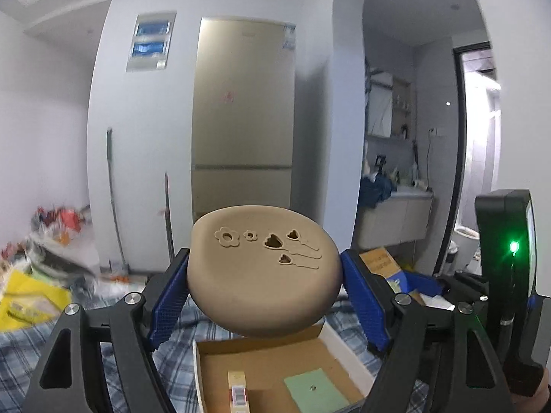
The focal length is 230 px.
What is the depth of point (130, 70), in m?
1.339
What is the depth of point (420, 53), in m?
1.702
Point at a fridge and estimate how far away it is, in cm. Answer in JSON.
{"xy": [243, 112], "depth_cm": 111.8}
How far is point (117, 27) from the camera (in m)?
1.216
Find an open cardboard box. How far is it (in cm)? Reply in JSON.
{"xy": [268, 358], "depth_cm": 32.3}
